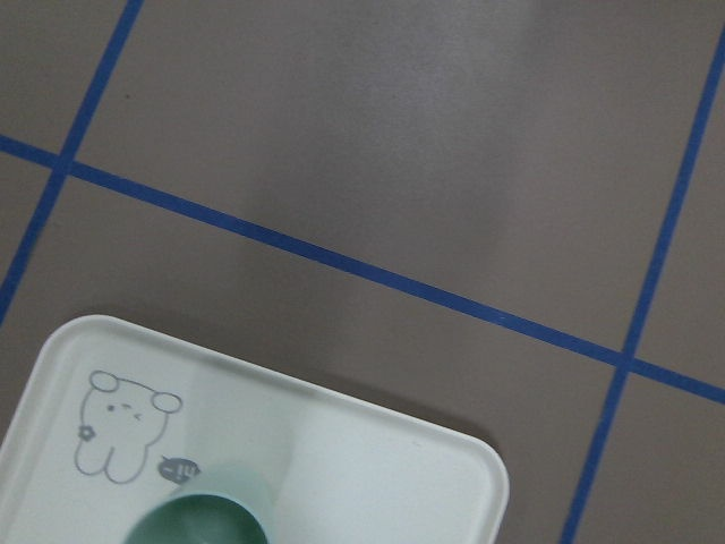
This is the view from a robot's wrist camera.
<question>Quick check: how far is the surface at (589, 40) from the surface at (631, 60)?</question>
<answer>About 3.5 cm</answer>
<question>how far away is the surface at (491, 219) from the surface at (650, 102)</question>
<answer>About 15.1 cm</answer>
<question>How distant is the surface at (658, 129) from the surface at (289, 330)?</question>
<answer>About 30.6 cm</answer>
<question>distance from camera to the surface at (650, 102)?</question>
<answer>About 38.5 cm</answer>
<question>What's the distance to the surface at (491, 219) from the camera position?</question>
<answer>About 37.0 cm</answer>
